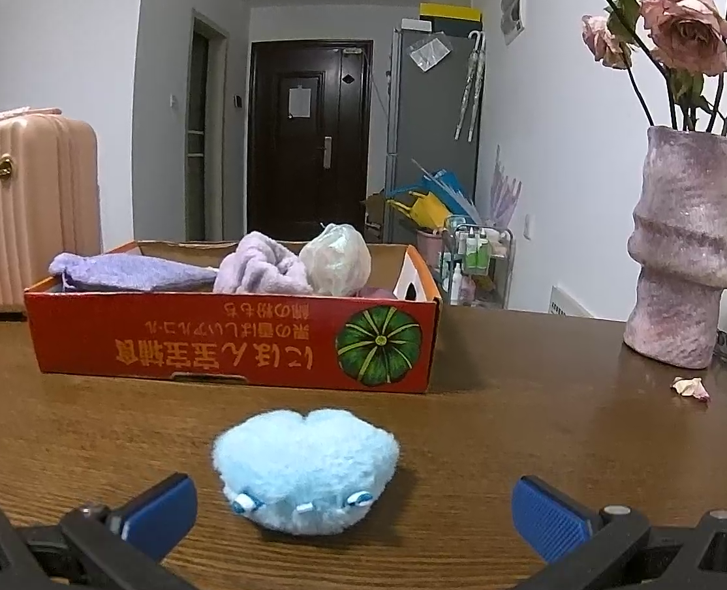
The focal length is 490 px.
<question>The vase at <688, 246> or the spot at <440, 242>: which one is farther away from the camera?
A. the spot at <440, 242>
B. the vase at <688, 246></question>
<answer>A</answer>
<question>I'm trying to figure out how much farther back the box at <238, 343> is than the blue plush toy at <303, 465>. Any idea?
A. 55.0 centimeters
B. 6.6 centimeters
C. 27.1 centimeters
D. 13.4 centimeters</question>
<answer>D</answer>
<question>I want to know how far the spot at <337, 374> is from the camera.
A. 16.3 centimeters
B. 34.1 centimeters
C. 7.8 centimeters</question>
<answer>B</answer>
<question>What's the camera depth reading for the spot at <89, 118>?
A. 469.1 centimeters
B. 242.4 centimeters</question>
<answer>B</answer>
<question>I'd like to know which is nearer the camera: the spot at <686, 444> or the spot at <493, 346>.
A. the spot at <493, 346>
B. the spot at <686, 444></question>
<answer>B</answer>
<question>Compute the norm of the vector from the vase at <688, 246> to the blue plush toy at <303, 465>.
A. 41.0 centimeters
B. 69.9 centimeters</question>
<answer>A</answer>
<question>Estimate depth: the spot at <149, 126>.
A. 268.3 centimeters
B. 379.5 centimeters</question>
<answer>A</answer>
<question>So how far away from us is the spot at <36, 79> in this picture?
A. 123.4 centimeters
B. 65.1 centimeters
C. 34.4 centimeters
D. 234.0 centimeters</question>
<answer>D</answer>
